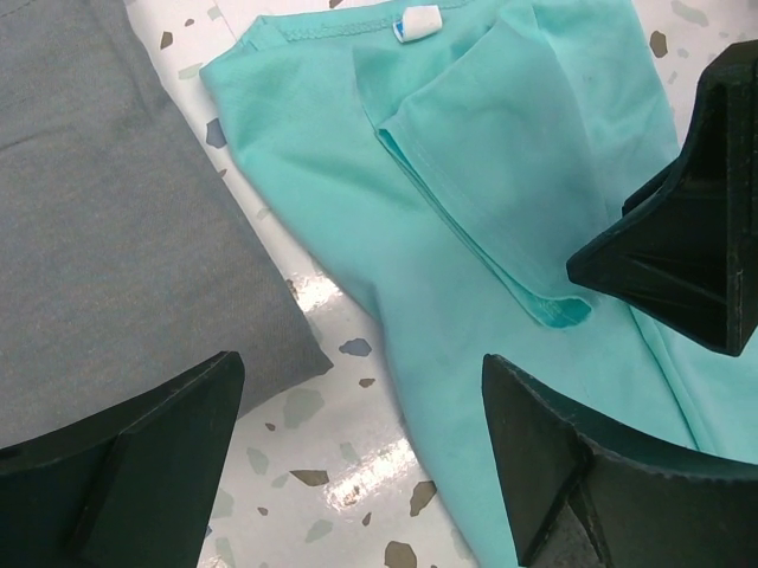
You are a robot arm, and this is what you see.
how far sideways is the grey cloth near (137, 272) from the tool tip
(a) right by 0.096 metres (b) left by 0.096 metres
(b) left by 0.096 metres
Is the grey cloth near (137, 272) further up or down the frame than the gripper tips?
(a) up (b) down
(a) up
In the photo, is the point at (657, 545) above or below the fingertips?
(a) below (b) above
(a) below
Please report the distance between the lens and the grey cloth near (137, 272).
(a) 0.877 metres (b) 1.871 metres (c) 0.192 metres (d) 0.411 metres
(c) 0.192 metres
